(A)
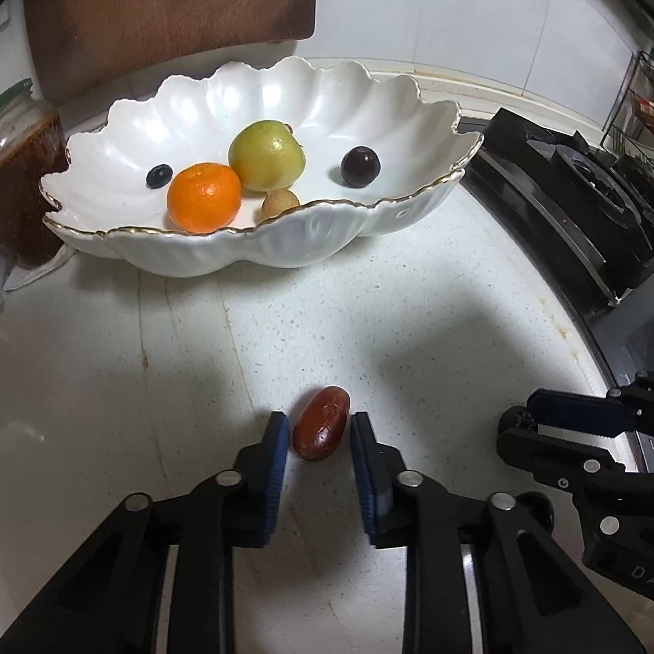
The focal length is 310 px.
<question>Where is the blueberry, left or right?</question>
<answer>left</answer>
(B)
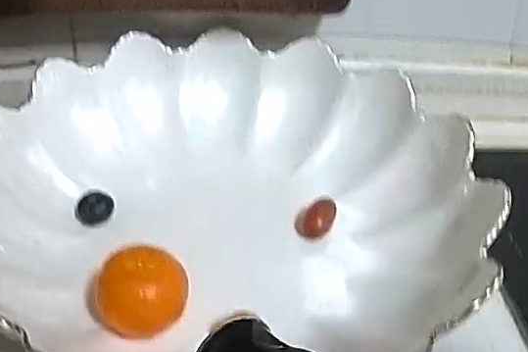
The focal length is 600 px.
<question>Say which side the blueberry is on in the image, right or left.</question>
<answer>left</answer>
